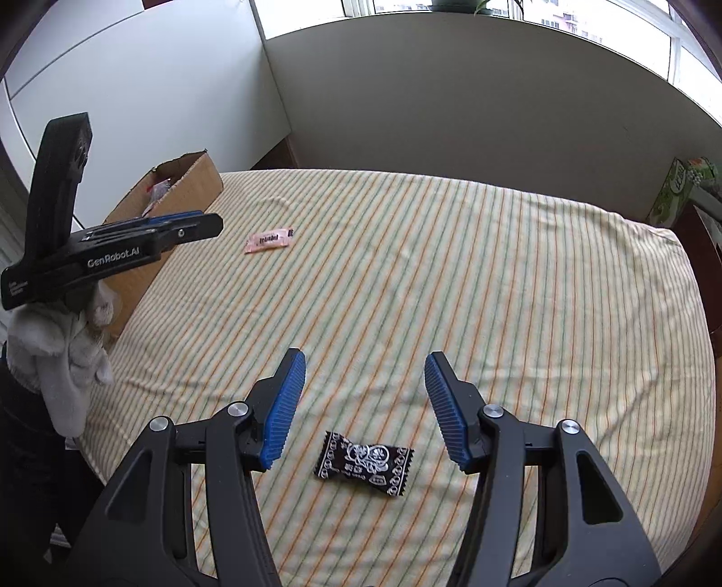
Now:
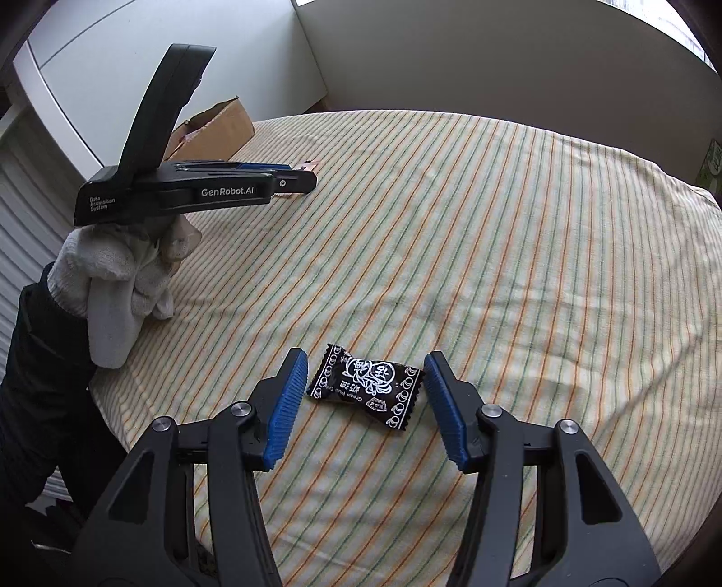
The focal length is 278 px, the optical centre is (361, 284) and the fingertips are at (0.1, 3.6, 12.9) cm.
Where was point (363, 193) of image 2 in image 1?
[342, 274]
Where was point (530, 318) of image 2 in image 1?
[499, 395]
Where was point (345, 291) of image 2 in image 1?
[335, 381]
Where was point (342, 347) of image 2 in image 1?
[340, 433]
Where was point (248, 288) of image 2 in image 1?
[240, 374]
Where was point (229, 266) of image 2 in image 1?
[216, 348]
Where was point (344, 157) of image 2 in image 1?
[319, 229]
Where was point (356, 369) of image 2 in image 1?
[356, 453]
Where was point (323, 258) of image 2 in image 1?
[310, 346]
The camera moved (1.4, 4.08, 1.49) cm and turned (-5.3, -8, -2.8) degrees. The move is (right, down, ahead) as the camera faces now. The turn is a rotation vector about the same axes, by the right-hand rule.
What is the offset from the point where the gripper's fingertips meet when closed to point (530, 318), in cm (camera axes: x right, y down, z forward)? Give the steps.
Same point in image 1: (499, 395)
Lens distortion: too large to triangulate
Estimated depth: about 12.2 cm
Right of the camera: about 8.6 cm
Down from the camera: about 1.7 cm
Offset = (right, down, depth) - fingertips = (8.6, 1.7, 12.2) - (0.1, 3.6, 12.9) = (8.5, -1.9, -0.7) cm
Between the fingers? no
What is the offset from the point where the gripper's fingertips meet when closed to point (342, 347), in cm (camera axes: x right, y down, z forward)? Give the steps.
Same point in image 1: (340, 433)
Lens distortion: too large to triangulate
Estimated depth: about 14.1 cm
Right of the camera = (x - centre x) * depth / focal length = (342 - 361) * 14.1 / 278 = -1.0 cm
Down from the camera = (y - centre y) * depth / focal length = (347 - 284) * 14.1 / 278 = 3.2 cm
Offset = (right, down, depth) - fingertips = (-1.0, 3.2, 14.1) - (0.1, 3.6, 12.9) = (-1.1, -0.4, 1.2) cm
Between the fingers? maybe
